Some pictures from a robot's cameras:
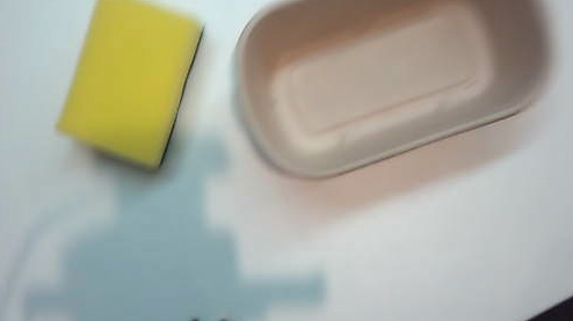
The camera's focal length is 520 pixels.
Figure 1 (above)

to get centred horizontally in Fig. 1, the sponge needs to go right.
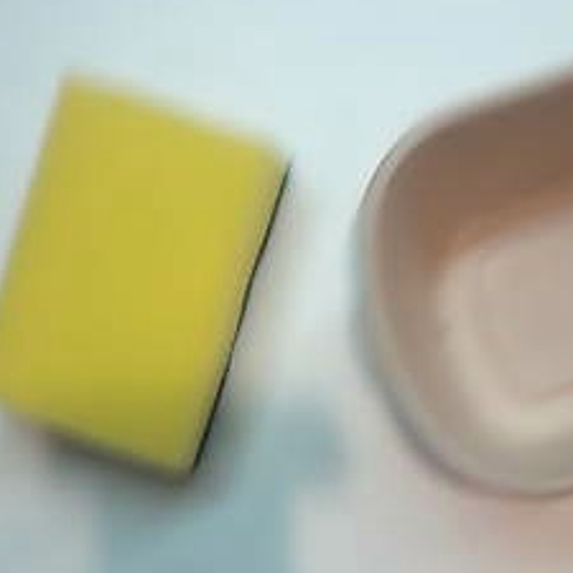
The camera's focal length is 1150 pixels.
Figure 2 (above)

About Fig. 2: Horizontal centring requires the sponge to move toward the right.
